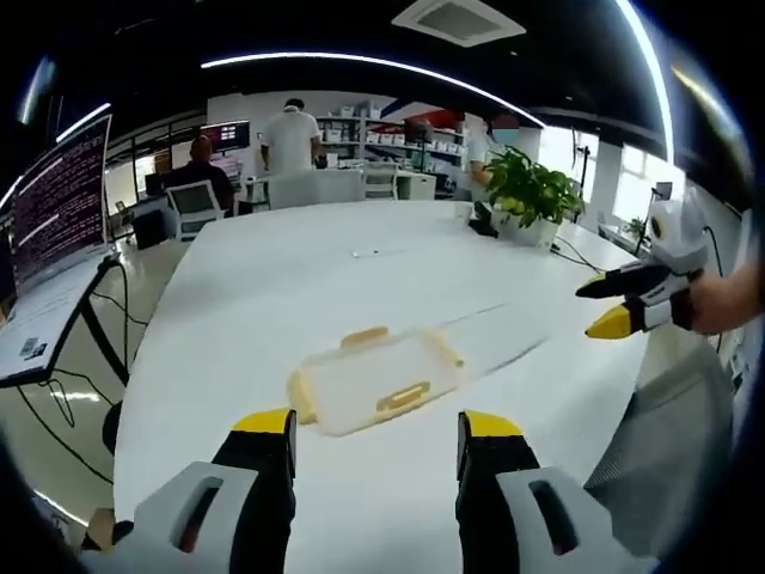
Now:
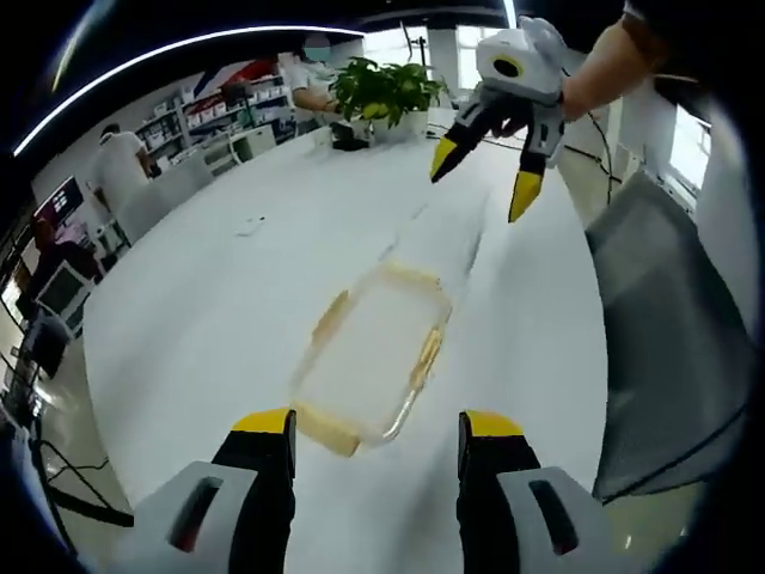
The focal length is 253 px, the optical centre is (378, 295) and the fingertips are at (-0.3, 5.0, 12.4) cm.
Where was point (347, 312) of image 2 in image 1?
[381, 344]
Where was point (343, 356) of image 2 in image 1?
[352, 368]
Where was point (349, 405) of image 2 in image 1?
[329, 396]
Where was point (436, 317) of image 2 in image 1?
[437, 385]
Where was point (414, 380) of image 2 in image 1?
[380, 410]
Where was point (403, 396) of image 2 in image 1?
[367, 415]
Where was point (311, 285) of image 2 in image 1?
[372, 314]
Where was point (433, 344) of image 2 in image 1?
[413, 395]
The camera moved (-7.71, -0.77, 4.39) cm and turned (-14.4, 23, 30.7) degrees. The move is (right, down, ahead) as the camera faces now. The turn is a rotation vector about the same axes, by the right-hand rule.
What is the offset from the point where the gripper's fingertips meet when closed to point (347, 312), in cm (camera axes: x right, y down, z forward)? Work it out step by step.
Same point in image 1: (381, 344)
Lens distortion: small
Without the rotation = (381, 344) rotated by (14.4, -23, -30.7) degrees = (289, 302)
Shift in x = 289 - 347 = -58 px
Pixels from centre = 289 - 378 = -89 px
Depth = (focal length · move right - pixels from centre · move ahead) / shift = (253 · (-7.71) - (-89) · 4.39) / (-58) = (-1950.63 - (-390.71)) / (-58) = -1559.92 / (-58) = 26.9 cm
Right of the camera = (x - centre x) · depth / focal length = (347 - 378) · 26.9 / 253 = -3.3 cm
Down from the camera = (y - centre y) · depth / focal length = (312 - 295) · 26.9 / 253 = 1.8 cm
Offset = (right, down, depth) - fingertips = (-3.3, 1.8, 26.9) - (-0.3, 5.0, 12.4) = (-3.0, -3.2, 14.5) cm
Between the fingers? no
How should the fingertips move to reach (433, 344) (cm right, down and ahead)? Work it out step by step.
Same point in image 1: (413, 395)
Lens distortion: small
Without the rotation = (413, 395) rotated by (14.4, -23, -30.7) degrees = (343, 325)
Shift in x = 343 - 433 = -90 px
Pixels from centre = 343 - 378 = -35 px
Depth = (focal length · move right - pixels from centre · move ahead) / shift = (253 · (-7.71) - (-35) · 4.39) / (-90) = (-1950.63 - (-153.65)) / (-90) = -1796.98 / (-90) = 20.0 cm
Right of the camera ≈ 4.5 cm
Down from the camera ≈ 4.0 cm
Offset = (right, down, depth) - fingertips = (4.5, 4.0, 20.0) - (-0.3, 5.0, 12.4) = (4.8, -1.0, 7.6) cm
Between the fingers? no
